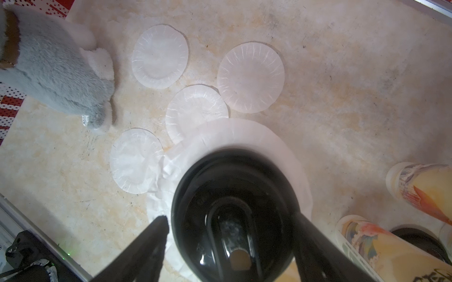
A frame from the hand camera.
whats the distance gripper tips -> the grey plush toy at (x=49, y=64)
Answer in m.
0.327
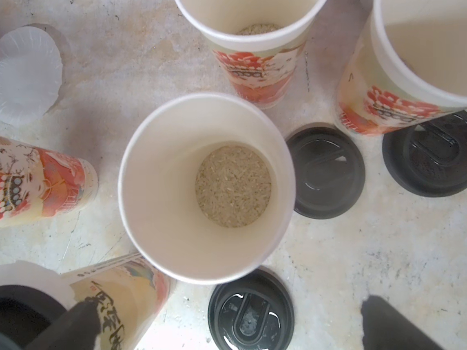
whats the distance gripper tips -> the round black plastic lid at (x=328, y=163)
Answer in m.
0.214
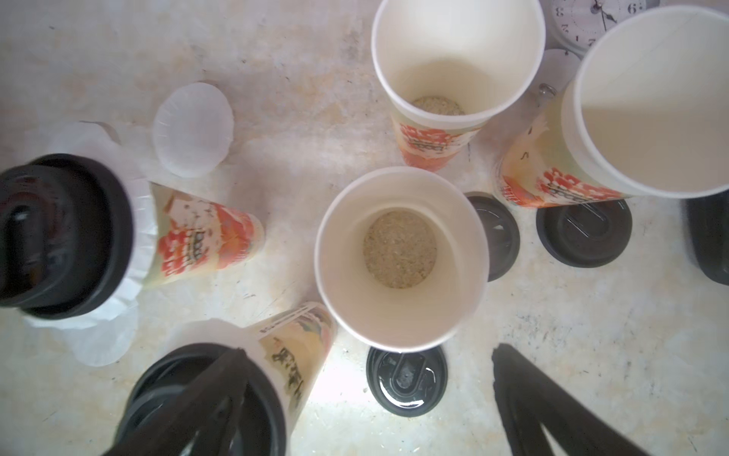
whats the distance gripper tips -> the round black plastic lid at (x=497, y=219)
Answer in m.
0.234
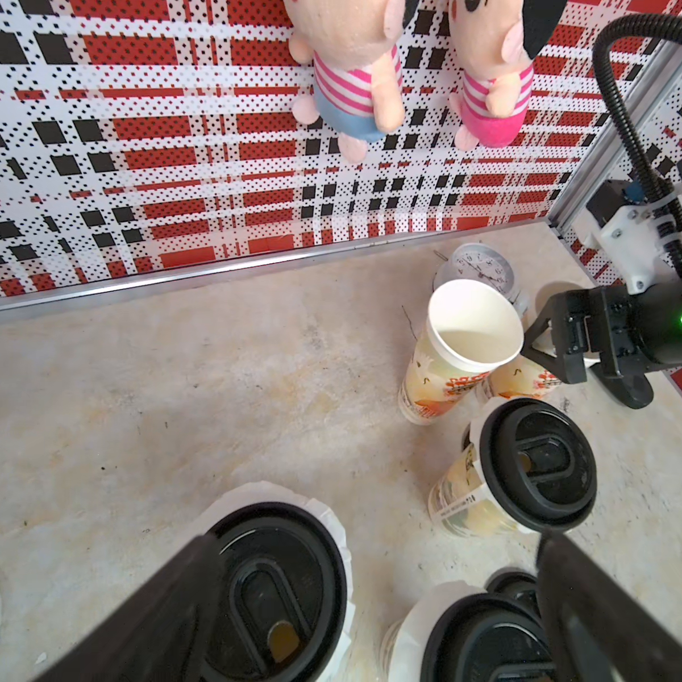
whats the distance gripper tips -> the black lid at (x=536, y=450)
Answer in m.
0.214
